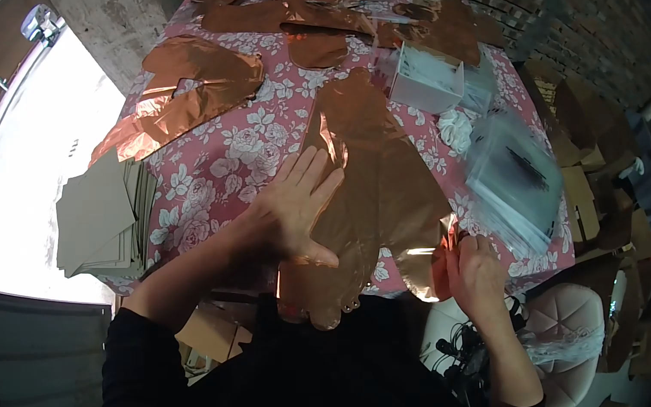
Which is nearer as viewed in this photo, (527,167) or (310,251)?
(310,251)

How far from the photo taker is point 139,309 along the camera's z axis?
0.239 m

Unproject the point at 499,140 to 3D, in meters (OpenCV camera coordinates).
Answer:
(0.338, -0.125, 0.421)

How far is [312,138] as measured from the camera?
414 millimetres

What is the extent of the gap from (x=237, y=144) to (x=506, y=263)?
492 mm

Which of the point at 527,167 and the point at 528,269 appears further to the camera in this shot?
the point at 527,167

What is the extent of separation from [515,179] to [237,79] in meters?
0.557

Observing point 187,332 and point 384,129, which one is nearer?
point 384,129

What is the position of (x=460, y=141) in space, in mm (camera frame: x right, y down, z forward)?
(235, -108, 407)

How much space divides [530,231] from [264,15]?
737 millimetres

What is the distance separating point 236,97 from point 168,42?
13.93 inches

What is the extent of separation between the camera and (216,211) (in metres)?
0.377

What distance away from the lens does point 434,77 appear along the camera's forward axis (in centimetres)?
38.7

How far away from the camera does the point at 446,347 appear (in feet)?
1.967

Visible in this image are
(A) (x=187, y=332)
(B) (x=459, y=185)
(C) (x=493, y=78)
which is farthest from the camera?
(A) (x=187, y=332)

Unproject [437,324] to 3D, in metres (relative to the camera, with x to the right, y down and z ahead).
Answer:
(0.315, 0.329, 0.632)

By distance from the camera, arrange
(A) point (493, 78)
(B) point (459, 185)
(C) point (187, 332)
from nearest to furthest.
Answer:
(B) point (459, 185) < (A) point (493, 78) < (C) point (187, 332)

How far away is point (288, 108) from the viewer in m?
0.437

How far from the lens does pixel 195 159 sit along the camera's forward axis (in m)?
0.403

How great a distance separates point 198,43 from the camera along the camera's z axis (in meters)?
0.507

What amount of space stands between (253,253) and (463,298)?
0.277 metres

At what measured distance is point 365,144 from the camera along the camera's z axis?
413 mm

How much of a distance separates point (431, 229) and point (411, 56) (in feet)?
0.937
